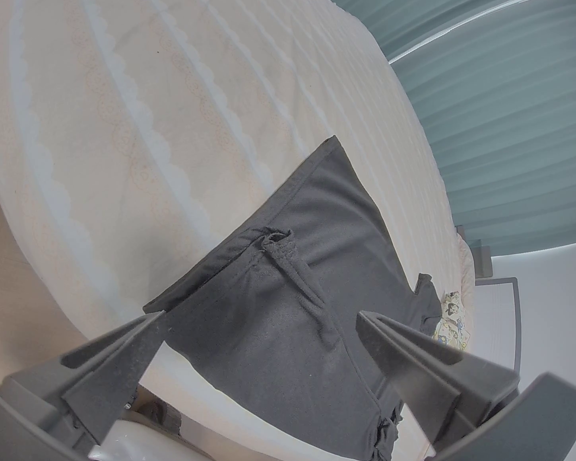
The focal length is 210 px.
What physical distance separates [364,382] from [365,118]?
470mm

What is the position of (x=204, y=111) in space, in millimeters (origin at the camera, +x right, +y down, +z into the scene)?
(-70, -103, 153)

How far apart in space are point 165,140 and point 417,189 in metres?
0.678

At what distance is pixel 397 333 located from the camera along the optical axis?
7.4 centimetres

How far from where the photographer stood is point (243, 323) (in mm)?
148

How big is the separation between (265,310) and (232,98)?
0.198 meters

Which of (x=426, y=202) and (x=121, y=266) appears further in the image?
(x=426, y=202)

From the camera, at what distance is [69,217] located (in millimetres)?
83

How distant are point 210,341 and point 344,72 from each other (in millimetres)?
527

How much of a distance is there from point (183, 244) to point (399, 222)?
420 millimetres

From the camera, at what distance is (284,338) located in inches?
6.81

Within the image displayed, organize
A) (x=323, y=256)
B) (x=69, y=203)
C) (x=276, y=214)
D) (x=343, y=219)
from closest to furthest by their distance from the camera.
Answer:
(x=69, y=203) < (x=276, y=214) < (x=323, y=256) < (x=343, y=219)

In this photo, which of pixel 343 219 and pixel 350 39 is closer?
pixel 343 219

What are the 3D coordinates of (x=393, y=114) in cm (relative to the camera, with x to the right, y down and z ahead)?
(35.3, -36.6, 58.0)

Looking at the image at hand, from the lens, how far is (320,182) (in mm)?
238

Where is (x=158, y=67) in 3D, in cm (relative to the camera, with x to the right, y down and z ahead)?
(-10.7, -14.0, 12.4)

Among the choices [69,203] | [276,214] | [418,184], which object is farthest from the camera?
[418,184]

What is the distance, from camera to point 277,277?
176mm

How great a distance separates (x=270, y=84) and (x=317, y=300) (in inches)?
9.87

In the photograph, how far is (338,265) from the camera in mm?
239

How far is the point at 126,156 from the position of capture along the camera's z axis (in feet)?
0.355

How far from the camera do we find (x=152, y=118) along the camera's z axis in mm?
121

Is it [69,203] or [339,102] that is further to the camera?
[339,102]
